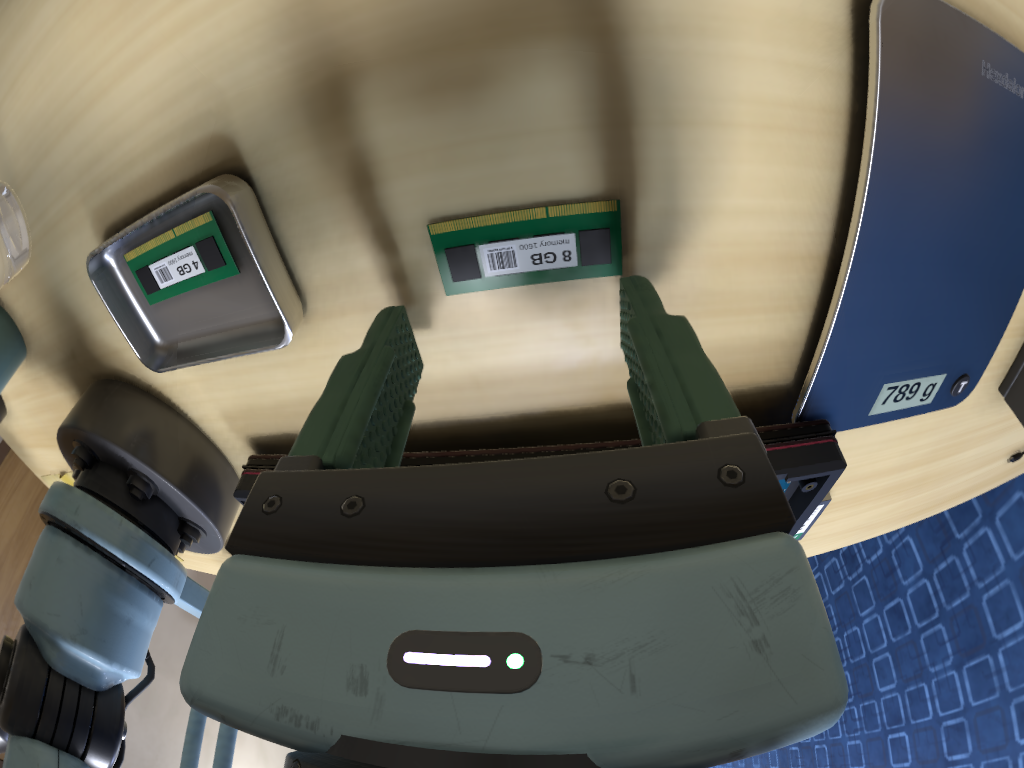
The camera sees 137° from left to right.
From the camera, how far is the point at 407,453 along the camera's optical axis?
0.21 meters

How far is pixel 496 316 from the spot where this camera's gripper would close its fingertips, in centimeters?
2.0

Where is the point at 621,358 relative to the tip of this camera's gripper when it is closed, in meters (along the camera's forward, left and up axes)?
(0.030, -0.047, -0.011)

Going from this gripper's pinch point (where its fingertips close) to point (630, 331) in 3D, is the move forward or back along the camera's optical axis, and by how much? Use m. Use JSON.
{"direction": "back", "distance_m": 0.037}

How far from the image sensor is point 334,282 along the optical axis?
158mm

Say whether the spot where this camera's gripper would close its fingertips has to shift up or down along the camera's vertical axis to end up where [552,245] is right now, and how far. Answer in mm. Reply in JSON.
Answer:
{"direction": "up", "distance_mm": 27}

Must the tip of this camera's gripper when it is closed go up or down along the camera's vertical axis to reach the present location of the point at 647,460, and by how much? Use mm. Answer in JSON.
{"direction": "down", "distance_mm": 34}

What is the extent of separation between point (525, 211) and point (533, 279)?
0.03 metres

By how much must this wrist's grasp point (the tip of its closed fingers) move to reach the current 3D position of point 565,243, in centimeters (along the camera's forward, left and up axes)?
(-0.8, -1.8, 2.8)

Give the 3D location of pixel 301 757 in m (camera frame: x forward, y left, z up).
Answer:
(0.034, 0.026, -0.046)

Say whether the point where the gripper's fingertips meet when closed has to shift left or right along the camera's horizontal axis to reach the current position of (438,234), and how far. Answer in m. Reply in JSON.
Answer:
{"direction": "left", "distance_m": 0.027}

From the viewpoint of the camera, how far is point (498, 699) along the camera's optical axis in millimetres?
39

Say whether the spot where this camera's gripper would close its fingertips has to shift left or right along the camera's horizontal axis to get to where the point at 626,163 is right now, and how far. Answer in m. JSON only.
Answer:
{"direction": "right", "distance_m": 0.037}

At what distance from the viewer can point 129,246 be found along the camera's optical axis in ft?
0.45

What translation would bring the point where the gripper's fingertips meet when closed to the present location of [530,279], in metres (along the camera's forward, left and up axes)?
(0.003, -0.006, 0.017)

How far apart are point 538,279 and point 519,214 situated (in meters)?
0.03

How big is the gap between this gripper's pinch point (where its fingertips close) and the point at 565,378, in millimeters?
49

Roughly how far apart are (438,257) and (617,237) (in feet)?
0.21

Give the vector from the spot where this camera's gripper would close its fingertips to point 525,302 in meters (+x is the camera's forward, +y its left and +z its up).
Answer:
(0.013, -0.004, 0.010)

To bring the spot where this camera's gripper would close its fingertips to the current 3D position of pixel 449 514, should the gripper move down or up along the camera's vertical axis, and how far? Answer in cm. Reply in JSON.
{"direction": "down", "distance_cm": 4.2}
